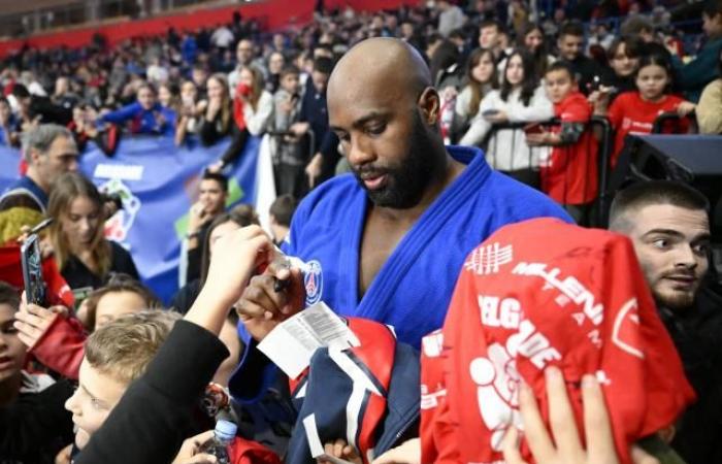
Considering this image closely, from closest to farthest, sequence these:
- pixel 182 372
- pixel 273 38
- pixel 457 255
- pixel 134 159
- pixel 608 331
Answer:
pixel 608 331, pixel 182 372, pixel 457 255, pixel 134 159, pixel 273 38

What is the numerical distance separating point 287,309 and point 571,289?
775mm

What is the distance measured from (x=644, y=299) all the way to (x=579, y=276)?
0.31 ft

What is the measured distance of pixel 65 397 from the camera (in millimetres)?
2145

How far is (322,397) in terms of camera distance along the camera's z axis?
4.33ft

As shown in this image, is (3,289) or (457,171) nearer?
(457,171)

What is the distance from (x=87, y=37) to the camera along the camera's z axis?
1017 inches

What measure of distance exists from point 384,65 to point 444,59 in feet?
15.6

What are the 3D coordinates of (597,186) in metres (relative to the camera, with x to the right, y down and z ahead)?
(1.41, -0.27, 4.62)

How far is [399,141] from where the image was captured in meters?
1.71

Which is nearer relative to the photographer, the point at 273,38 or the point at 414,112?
the point at 414,112

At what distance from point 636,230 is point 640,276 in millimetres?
928

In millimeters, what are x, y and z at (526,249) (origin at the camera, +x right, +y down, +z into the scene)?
(222, 23, 1040)

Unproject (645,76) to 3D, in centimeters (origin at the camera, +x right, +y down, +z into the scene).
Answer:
(173, -95, 473)

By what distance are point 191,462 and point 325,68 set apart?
5.27 metres

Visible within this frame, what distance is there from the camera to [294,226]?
2045mm

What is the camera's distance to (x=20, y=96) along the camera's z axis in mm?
8258

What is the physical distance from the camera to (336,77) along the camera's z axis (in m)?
1.76

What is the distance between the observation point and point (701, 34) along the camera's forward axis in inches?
323

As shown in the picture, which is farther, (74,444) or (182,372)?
(74,444)

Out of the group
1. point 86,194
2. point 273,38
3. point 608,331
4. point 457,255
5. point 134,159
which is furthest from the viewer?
point 273,38

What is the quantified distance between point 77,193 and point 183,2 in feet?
73.0

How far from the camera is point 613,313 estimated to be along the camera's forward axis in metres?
0.97
